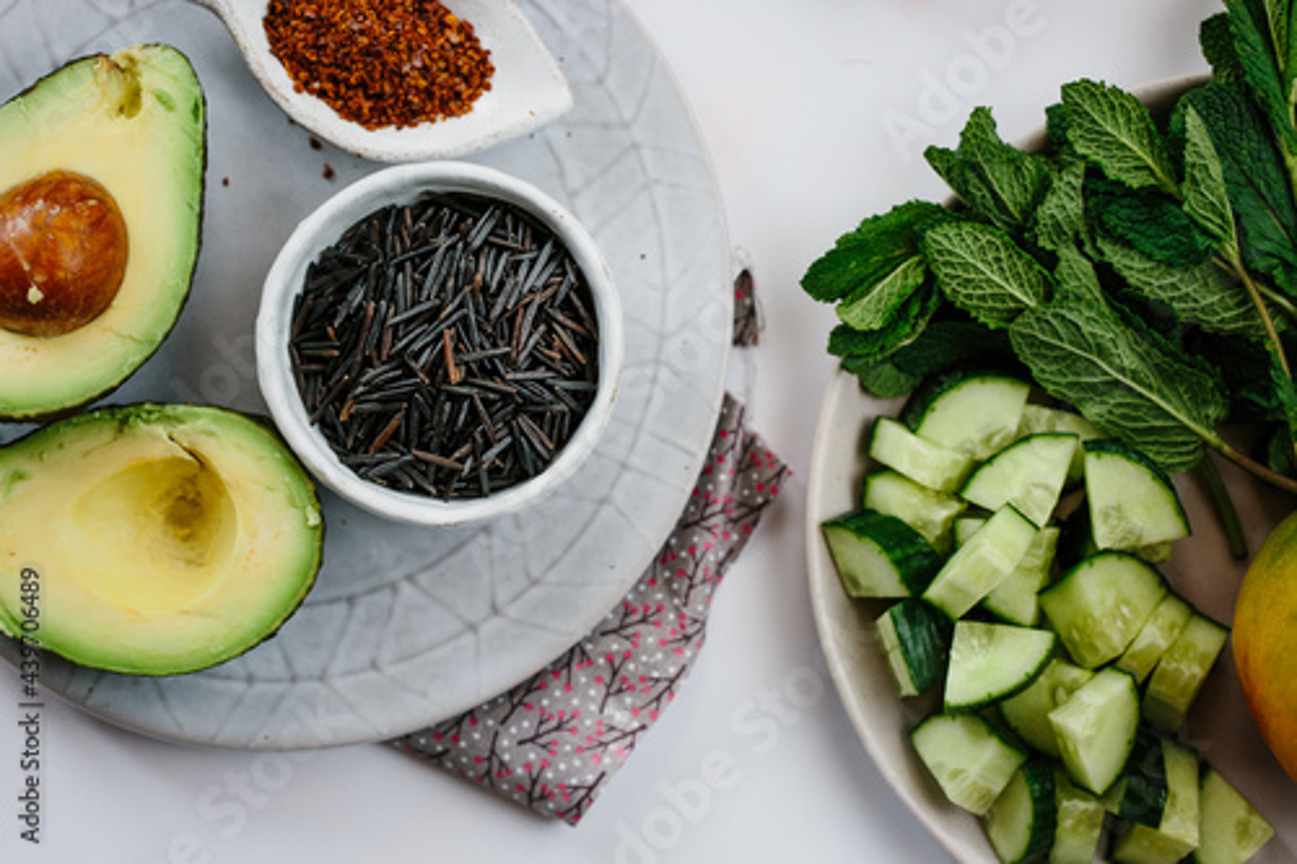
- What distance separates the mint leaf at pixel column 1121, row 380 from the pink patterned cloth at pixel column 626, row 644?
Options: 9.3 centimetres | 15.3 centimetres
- 15.3 centimetres
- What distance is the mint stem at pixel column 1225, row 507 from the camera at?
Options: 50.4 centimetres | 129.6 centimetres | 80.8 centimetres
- 50.4 centimetres
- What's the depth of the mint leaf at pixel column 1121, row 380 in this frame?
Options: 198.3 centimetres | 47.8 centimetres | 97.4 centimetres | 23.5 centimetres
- 47.8 centimetres
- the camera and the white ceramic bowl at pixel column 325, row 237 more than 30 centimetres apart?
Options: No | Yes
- Yes
